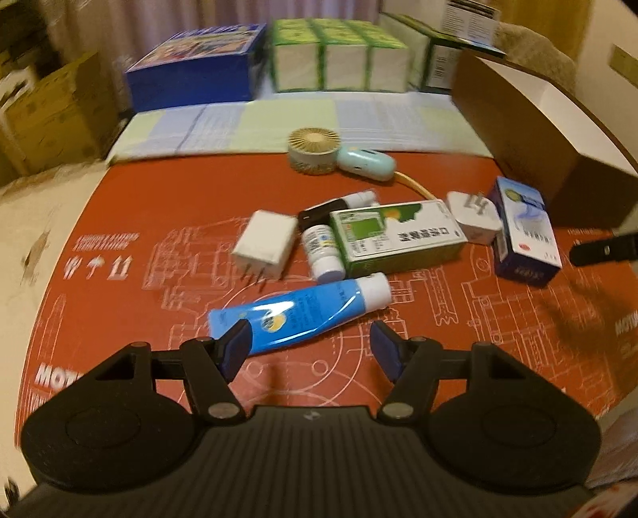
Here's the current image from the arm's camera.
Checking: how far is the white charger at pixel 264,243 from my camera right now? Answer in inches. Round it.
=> 10 inches
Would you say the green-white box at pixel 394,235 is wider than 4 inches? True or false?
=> False
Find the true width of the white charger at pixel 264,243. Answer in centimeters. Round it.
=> 5 centimeters
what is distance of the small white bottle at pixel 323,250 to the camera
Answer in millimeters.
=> 237 millimeters
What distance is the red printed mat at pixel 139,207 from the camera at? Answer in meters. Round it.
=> 0.31 meters
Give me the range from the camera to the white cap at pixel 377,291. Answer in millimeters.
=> 214 millimeters
